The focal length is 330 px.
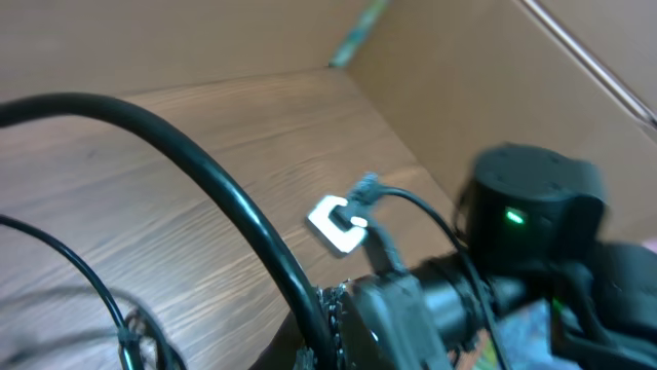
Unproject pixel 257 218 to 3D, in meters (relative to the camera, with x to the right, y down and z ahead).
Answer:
(-0.015, 0.007, 0.069)

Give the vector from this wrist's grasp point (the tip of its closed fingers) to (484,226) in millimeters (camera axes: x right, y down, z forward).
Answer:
(95, -9, 107)

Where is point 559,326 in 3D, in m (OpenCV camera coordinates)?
(0.139, 0.085, 0.199)

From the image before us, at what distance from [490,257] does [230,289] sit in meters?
0.42

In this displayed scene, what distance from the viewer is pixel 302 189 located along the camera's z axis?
27.68 inches

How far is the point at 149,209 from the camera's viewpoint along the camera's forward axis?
52.5 cm

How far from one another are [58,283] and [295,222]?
0.36 m

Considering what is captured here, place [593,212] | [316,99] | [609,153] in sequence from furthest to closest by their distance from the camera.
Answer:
[316,99] → [609,153] → [593,212]

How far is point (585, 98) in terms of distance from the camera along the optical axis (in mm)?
687

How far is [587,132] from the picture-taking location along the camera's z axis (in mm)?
702

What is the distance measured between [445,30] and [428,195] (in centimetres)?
42.3

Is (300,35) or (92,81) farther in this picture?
(300,35)

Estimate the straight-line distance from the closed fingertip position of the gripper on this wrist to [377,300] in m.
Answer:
0.08

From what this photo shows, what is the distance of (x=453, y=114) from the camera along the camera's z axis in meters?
0.88

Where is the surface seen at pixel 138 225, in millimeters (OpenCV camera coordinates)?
(-291, 61, 504)

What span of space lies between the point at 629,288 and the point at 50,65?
700 mm

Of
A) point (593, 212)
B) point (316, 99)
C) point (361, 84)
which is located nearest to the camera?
point (593, 212)

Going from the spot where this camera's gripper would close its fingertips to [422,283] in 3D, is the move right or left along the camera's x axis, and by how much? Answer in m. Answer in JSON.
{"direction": "right", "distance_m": 0.061}

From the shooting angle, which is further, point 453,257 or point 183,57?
point 183,57

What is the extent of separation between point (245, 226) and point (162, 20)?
1.993 feet

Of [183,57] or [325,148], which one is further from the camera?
[325,148]

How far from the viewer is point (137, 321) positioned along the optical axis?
438 millimetres

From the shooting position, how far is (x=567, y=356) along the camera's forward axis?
0.650 feet

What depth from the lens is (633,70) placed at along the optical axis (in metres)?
0.63

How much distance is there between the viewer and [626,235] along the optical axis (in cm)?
71.4

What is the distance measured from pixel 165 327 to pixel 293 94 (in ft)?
1.99

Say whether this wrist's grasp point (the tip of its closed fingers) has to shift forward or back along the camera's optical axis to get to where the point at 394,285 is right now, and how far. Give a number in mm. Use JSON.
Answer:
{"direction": "forward", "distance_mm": 86}
